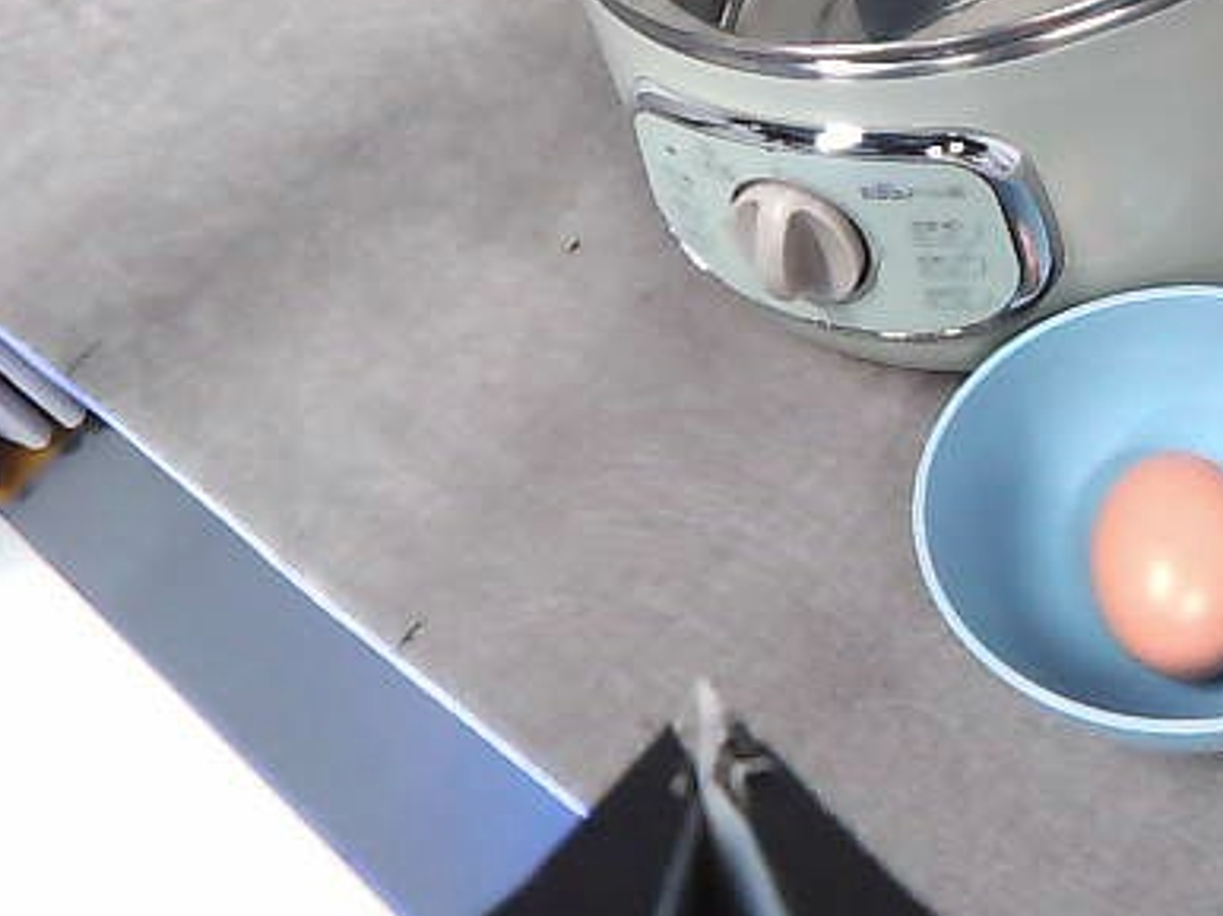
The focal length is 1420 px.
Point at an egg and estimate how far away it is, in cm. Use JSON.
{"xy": [1183, 565], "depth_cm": 34.1}
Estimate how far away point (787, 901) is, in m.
0.095
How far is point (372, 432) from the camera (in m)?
0.497
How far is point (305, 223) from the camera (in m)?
0.569
